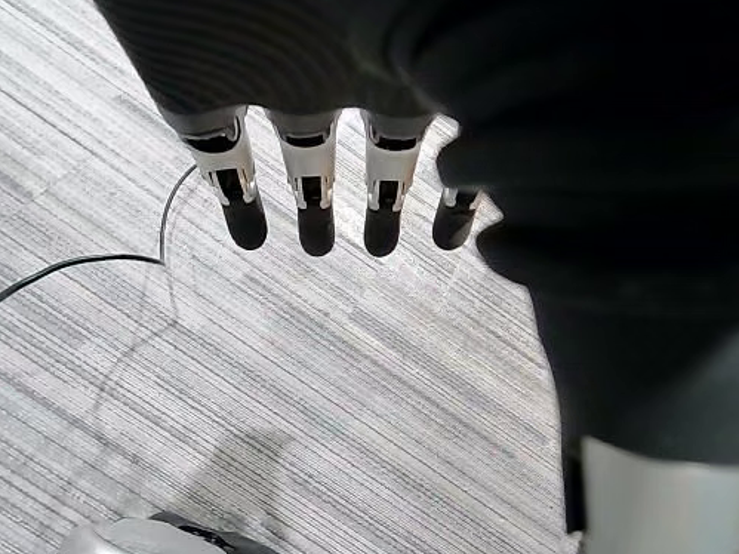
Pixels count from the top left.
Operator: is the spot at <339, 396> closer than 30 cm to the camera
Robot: no
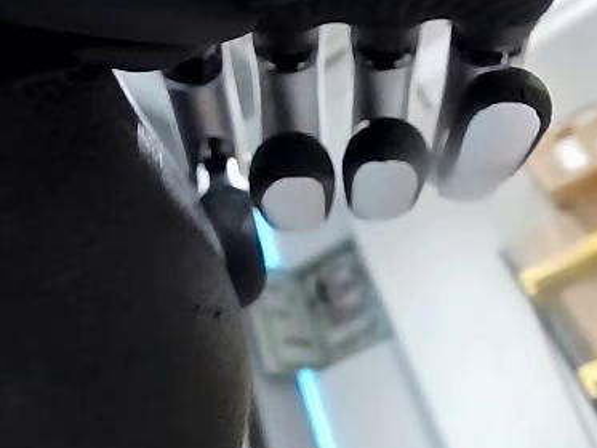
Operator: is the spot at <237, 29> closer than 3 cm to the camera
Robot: no
